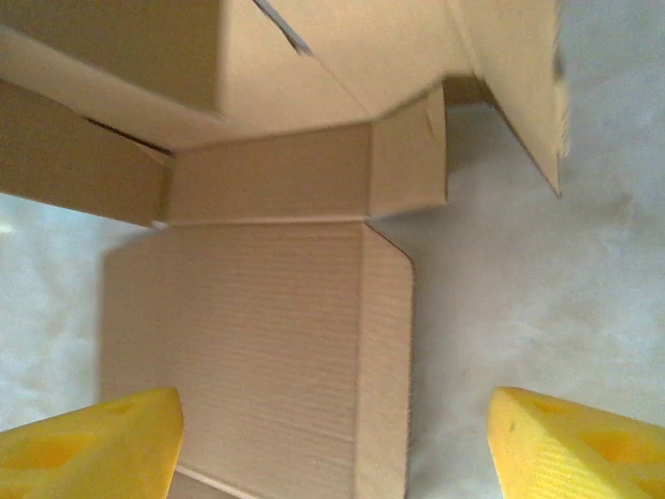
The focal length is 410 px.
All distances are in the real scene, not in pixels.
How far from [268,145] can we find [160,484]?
17.9cm

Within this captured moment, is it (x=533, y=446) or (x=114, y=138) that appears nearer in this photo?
(x=533, y=446)

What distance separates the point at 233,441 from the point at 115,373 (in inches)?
4.52

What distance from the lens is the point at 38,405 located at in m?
0.339

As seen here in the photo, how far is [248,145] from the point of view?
0.233 meters

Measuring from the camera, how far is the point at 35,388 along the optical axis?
34.3cm

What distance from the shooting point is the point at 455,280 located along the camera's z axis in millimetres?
174

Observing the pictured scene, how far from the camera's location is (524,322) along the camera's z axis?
16.0cm

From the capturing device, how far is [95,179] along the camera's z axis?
223 mm

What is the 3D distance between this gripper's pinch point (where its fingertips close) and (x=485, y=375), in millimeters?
97

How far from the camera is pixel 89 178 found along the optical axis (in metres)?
0.220

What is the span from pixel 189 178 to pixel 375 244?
0.135 metres

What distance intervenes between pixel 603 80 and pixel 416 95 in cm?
6.9

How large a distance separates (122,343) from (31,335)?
0.423 ft

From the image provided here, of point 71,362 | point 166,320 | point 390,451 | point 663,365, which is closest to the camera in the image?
point 663,365

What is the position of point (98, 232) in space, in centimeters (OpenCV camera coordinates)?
(-17.6, -1.6, 30.5)

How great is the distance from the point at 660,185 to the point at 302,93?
140 millimetres

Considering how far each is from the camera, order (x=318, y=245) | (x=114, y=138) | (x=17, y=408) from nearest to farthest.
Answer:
(x=318, y=245) < (x=114, y=138) < (x=17, y=408)

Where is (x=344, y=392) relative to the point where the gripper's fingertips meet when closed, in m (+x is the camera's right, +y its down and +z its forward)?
(0.005, 0.032, 0.105)

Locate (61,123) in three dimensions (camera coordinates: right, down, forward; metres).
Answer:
(-0.135, -0.065, 0.202)

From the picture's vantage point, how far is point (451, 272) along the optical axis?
6.88 inches

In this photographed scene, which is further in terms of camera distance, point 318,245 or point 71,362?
point 71,362

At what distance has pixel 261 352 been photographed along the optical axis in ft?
0.735

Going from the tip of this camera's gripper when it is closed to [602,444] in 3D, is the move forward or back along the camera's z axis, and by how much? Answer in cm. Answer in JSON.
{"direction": "back", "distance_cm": 2.2}

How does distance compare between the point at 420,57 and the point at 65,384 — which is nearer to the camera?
the point at 420,57

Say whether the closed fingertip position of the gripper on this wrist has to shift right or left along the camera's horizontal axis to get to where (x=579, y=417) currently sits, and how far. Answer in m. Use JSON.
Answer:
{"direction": "right", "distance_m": 0.045}

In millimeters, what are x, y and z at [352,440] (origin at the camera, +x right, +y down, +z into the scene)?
(10, 89, 195)
